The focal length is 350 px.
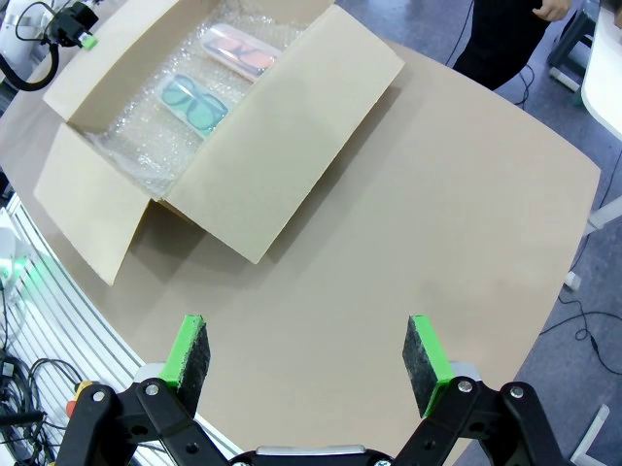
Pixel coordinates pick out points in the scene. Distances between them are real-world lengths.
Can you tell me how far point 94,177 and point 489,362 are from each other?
531 mm

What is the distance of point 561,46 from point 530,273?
165.2 cm

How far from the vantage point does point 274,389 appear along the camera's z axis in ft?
1.28

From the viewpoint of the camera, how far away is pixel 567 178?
396mm

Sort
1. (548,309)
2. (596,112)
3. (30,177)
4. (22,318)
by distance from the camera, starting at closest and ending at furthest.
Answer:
1. (548,309)
2. (596,112)
3. (30,177)
4. (22,318)

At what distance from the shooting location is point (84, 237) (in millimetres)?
379

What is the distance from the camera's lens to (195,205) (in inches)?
14.50

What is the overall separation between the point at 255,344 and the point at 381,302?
0.518 feet

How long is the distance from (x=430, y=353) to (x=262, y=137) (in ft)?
1.08

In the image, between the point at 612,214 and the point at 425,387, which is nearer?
the point at 425,387

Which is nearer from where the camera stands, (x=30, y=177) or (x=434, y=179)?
(x=434, y=179)

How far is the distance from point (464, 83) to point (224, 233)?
39.9 cm

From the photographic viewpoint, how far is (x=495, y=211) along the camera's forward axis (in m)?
0.40

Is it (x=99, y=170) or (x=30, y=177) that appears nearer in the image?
(x=99, y=170)

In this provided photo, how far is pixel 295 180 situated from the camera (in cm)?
39.6

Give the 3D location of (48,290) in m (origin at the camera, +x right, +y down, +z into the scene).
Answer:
(-0.599, 0.116, 0.633)

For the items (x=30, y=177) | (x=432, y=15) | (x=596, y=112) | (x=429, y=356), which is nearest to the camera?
(x=429, y=356)

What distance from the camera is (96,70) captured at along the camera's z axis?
1.454 ft

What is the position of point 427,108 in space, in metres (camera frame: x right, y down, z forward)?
(0.161, -0.183, 0.448)

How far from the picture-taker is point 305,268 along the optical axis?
0.42 metres

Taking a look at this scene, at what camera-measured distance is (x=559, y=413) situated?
1.04 m

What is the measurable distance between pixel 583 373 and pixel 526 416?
153.6cm

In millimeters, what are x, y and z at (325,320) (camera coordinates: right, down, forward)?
(16, 94, 401)
